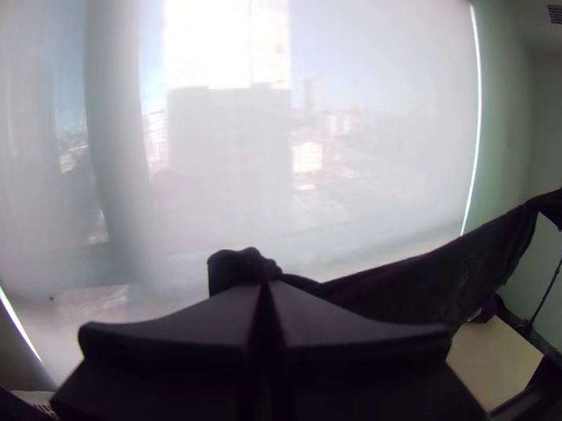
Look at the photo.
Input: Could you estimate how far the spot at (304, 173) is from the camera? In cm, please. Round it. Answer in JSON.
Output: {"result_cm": 70}
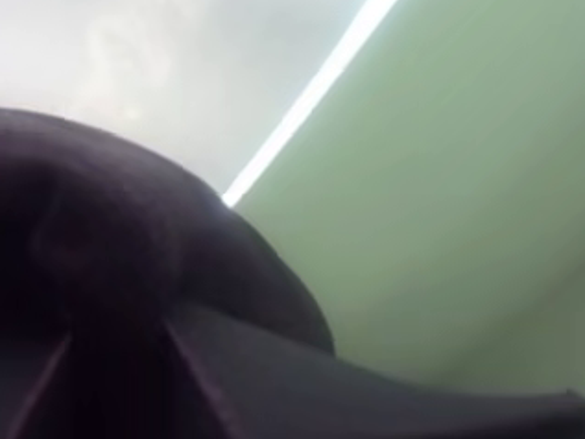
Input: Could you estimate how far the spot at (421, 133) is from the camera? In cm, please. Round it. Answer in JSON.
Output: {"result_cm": 69}
